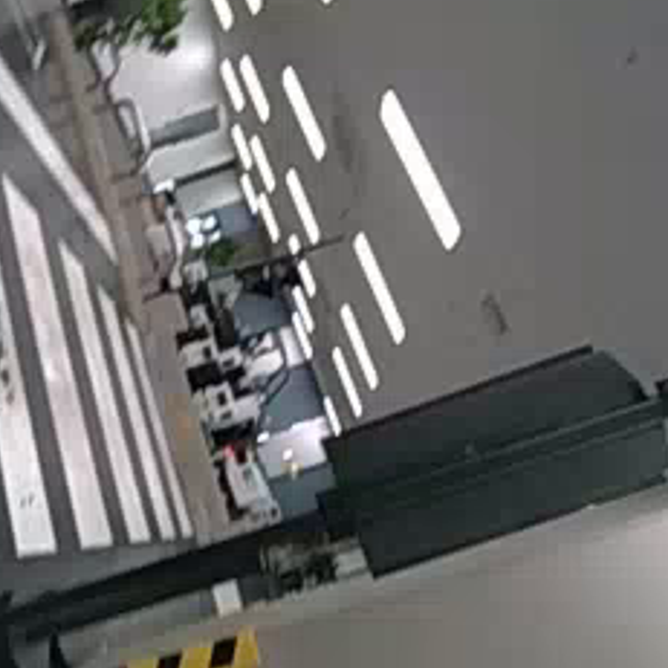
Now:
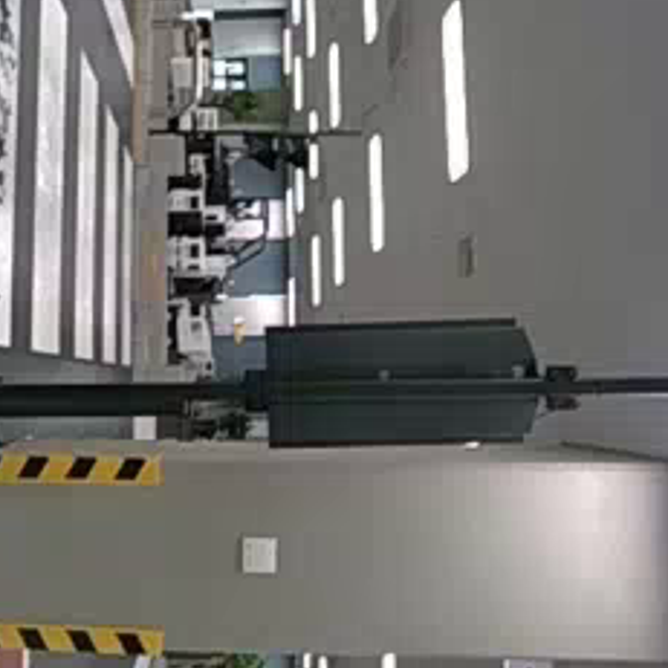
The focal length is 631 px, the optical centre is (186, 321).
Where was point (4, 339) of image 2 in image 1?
[48, 543]
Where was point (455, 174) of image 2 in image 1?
[449, 241]
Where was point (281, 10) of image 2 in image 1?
[232, 161]
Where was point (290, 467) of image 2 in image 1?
[406, 592]
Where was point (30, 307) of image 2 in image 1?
[69, 502]
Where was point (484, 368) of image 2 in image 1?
[581, 409]
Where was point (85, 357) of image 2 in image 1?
[142, 538]
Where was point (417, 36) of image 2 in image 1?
[363, 134]
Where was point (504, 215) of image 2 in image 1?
[516, 261]
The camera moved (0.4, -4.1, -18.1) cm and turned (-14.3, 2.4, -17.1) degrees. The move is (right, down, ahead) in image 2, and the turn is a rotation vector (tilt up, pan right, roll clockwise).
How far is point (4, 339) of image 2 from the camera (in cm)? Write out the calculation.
Match in image 1: (48, 543)
Lens distortion: small
With the camera's turn undone = (48, 543) rotated by (14.3, -2.4, 17.1) degrees = (-7, 329)
Disparity in x = -7 - 4 = -11 px
Pixels from centre = -7 - 186 = -193 px
Depth = (focal length * move right - pixels from centre * move ahead) / disparity = (631 * 0.4 - (-193) * (-18.1)) / (-11) = (252.4 - 3493.3) / (-11) = -3240.9 / (-11) = 294.6 cm
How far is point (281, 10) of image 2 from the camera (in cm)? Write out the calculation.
Match in image 1: (232, 161)
Lens distortion: small
With the camera's turn undone = (232, 161) rotated by (14.3, -2.4, 17.1) degrees = (283, 1)
Disparity in y = 1 - 10 = -9 px, too small to triangulate
Depth: about 746.1 cm
